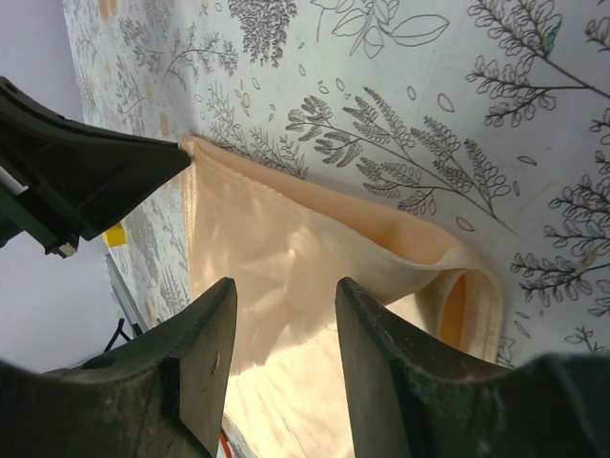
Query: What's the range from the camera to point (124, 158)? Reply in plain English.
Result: Depth: 26 cm.
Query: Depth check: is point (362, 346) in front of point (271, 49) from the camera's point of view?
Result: Yep.
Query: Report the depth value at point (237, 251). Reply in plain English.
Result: Roughly 26 cm.
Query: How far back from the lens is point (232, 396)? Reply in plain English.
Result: Point (232, 396) sits about 35 cm away.
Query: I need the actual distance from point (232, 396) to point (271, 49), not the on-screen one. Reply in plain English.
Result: Around 28 cm.
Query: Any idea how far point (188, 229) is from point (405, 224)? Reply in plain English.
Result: About 21 cm.
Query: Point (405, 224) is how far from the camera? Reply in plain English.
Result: About 15 cm.
